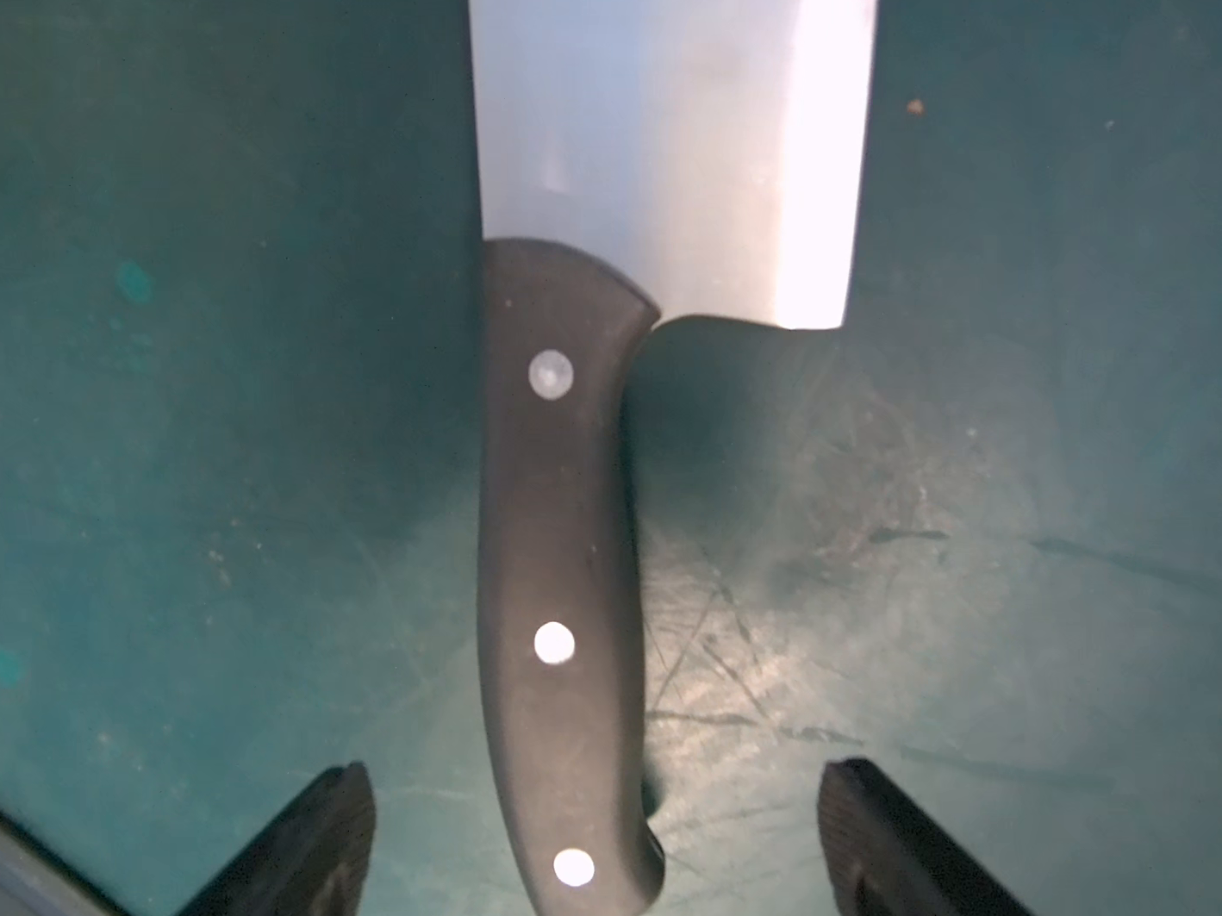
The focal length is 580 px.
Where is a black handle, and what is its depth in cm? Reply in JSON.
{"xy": [569, 320], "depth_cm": 10.1}
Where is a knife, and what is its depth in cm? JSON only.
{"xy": [666, 108], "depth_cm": 10.0}
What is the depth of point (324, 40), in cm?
10.9
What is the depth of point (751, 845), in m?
0.14
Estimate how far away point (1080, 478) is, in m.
0.11
